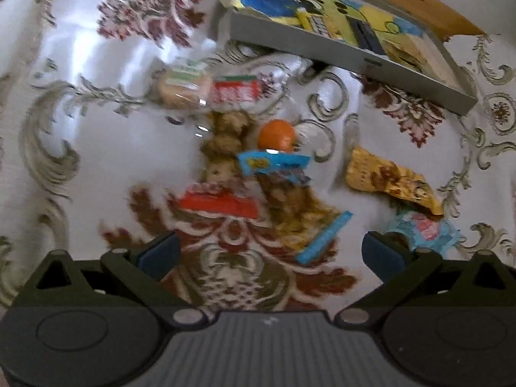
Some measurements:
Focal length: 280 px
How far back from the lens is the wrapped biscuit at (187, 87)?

Roughly 232 mm from the viewpoint.

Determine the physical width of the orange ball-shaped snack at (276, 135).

Around 32 mm, I'd say.

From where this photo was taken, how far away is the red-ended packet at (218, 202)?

Maybe 209 mm.

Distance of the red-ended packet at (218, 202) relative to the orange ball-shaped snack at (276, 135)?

Around 72 mm.

